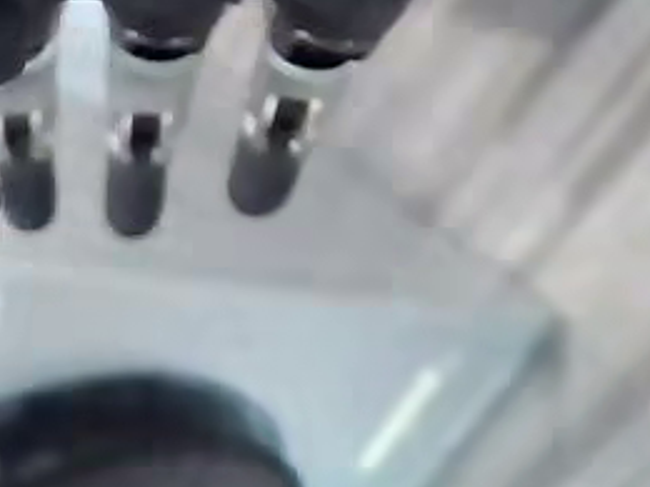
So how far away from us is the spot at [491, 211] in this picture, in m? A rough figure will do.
~0.74 meters
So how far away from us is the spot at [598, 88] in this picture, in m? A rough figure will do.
~0.70 meters
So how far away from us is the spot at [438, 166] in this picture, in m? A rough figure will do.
~0.76 meters
